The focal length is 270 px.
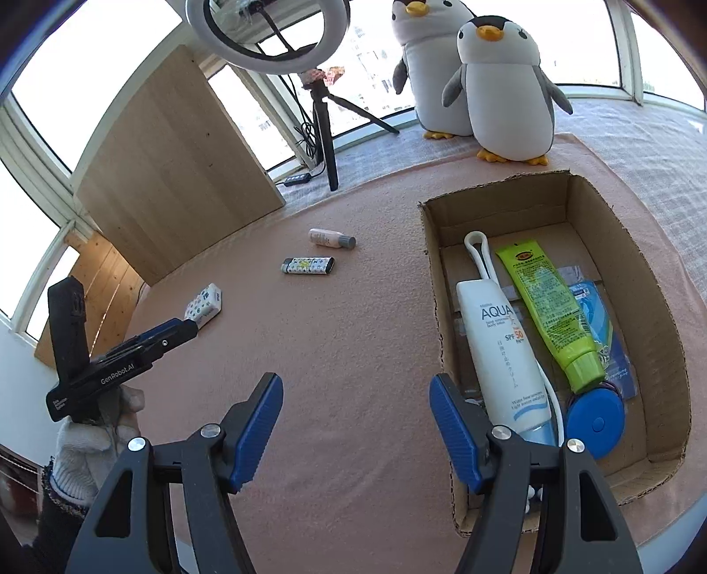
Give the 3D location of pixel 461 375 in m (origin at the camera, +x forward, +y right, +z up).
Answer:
(0.203, 0.086, -0.056)

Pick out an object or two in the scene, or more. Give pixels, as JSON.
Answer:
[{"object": "box", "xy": [623, 294]}]

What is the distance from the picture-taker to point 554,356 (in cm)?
15.4

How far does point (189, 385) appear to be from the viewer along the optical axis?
0.35m

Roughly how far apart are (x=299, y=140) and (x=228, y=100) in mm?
192

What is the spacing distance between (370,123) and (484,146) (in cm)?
29.9

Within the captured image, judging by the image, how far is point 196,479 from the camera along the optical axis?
2.01 inches

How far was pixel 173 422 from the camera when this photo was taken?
1.078 feet

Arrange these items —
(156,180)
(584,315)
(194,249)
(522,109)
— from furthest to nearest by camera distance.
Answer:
1. (194,249)
2. (156,180)
3. (522,109)
4. (584,315)

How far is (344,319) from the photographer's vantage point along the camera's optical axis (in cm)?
28.6

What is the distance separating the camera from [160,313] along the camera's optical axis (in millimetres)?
539

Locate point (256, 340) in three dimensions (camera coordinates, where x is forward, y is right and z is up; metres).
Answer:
(0.331, -0.125, -0.044)

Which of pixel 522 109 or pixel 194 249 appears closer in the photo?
pixel 522 109

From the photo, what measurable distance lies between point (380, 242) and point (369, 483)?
10.20 inches

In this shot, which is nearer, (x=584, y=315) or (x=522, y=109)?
(x=584, y=315)

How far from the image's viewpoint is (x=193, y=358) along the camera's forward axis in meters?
0.38

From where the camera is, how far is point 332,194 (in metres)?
0.43

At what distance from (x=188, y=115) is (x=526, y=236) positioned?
0.57 meters
